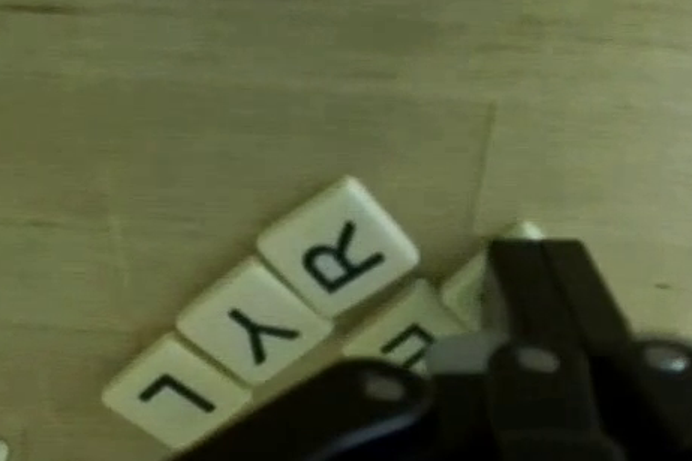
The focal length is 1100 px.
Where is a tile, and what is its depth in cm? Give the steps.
Position in the image: (342, 250)
Endpoints: (290, 283), (388, 216)
Apparent span = sqrt((388 - 290)**2 + (283 - 216)**2) = 119 px
Real span ~ 1.9 cm
Depth = focal length * real span / apparent span = 1100 * 1.9 / 119 = 17.6 cm
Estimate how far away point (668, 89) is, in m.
0.159
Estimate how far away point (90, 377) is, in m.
0.187
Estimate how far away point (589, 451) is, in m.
0.102
